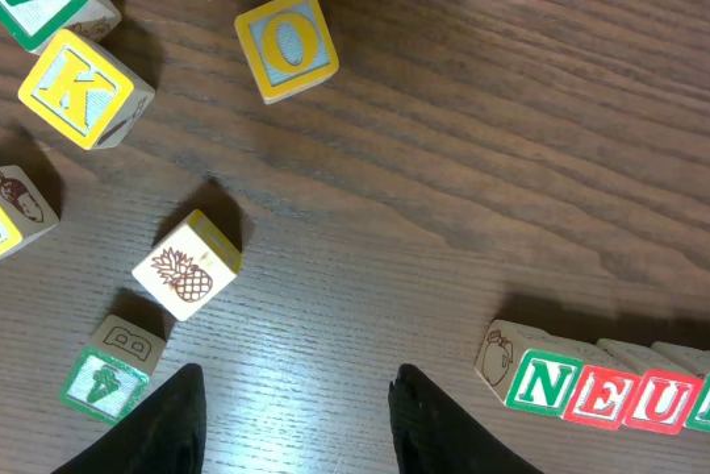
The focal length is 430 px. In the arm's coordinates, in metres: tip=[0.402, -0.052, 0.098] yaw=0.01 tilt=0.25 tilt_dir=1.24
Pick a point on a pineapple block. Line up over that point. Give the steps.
Pineapple block: pixel (188, 269)
Spot straight below the gripper: (273, 261)
Error right in the image ≈ -0.034 m
Error up in the image ≈ 0.005 m
Image right, in the arm's axes = (cos(yaw), sin(yaw)) = (cos(0.01), sin(0.01)) = (1.000, 0.010)
Image up, in the arm's axes = (-sin(yaw), cos(yaw)) = (-0.010, 1.000)
Move = error right * image right + error up * image up = -0.034 * (1.000, 0.010) + 0.005 * (-0.010, 1.000) = (-0.034, 0.005) m
Goal = tip + move = (0.402, -0.052) + (-0.034, 0.005) = (0.368, -0.047) m
Length of the move = sqrt((-0.034)^2 + 0.005^2) = 0.034 m
Already lined up (within 0.02 m)? 0.034 >= 0.02, so no
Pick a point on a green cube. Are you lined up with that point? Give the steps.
Green cube: pixel (103, 389)
Spot straight below the gripper: (273, 261)
Error right in the image ≈ -0.072 m
Error up in the image ≈ -0.046 m
Image right, in the arm's axes = (cos(yaw), sin(yaw)) = (cos(0.01), sin(0.01)) = (1.000, 0.010)
Image up, in the arm's axes = (-sin(yaw), cos(yaw)) = (-0.010, 1.000)
Move = error right * image right + error up * image up = -0.072 * (1.000, 0.010) + (-0.046) * (-0.010, 1.000) = (-0.072, -0.047) m
Goal = tip + move = (0.402, -0.052) + (-0.072, -0.047) = (0.330, -0.099) m
Length of the move = sqrt((-0.072)^2 + (-0.047)^2) = 0.086 m
Lined up (within 0.02 m)? 0.086 >= 0.02, so no
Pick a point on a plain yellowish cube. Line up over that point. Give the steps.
Plain yellowish cube: pixel (282, 30)
Spot straight below the gripper: (273, 261)
Error right in the image ≈ 0.002 m
Error up in the image ≈ 0.091 m
Image right, in the arm's axes = (cos(yaw), sin(yaw)) = (cos(0.01), sin(0.01)) = (1.000, 0.010)
Image up, in the arm's axes = (-sin(yaw), cos(yaw)) = (-0.010, 1.000)
Move = error right * image right + error up * image up = 0.002 * (1.000, 0.010) + 0.091 * (-0.010, 1.000) = (0.001, 0.091) m
Goal = tip + move = (0.402, -0.052) + (0.001, 0.091) = (0.403, 0.039) m
Length of the move = sqrt(0.001^2 + 0.091^2) = 0.091 m
Already lined up (within 0.02 m)? 0.091 >= 0.02, so no
